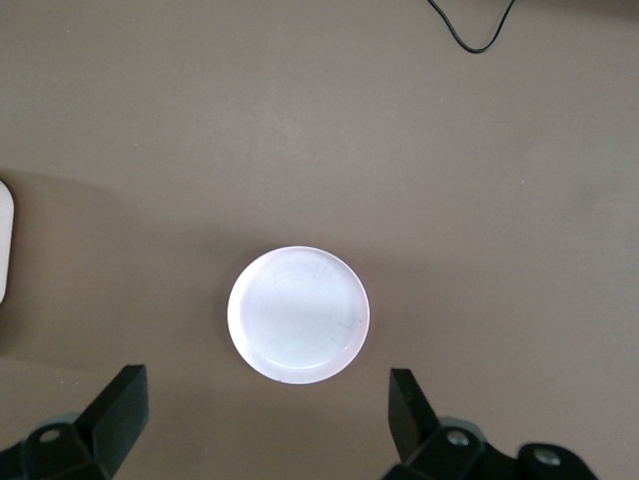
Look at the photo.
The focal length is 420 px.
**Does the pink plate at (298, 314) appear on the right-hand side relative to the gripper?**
yes

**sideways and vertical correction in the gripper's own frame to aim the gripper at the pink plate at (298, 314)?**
0.013 m right, 0.102 m down

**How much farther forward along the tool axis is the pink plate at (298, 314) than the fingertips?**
0.381 m

